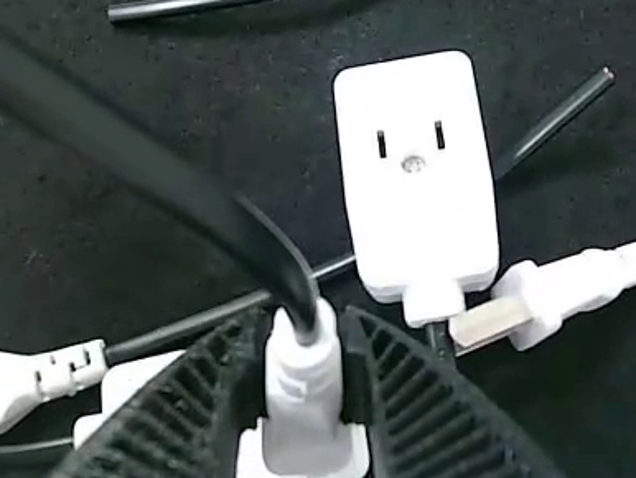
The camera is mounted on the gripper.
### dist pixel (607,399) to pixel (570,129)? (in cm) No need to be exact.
6 centimeters

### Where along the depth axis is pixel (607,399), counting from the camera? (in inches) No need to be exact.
6 inches

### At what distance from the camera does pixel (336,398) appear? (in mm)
120 millimeters

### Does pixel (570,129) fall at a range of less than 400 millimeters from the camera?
yes

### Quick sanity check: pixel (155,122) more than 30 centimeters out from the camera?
no

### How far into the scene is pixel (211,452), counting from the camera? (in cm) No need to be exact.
10 centimeters

